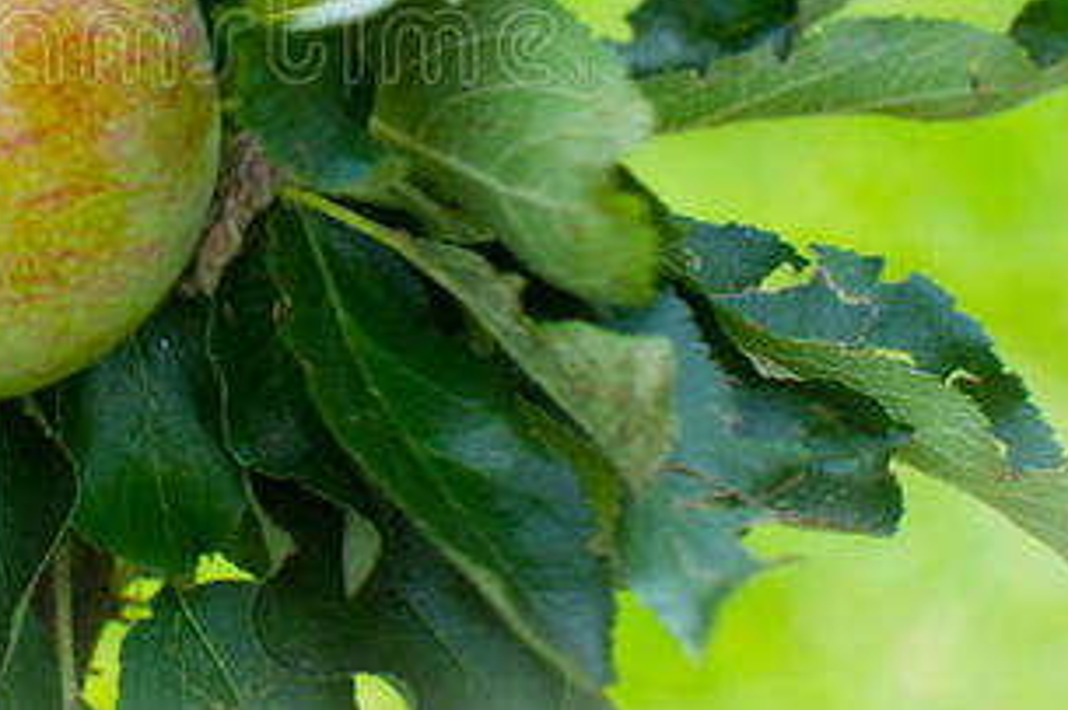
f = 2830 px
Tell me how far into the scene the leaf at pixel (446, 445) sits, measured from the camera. approx. 15.7 inches
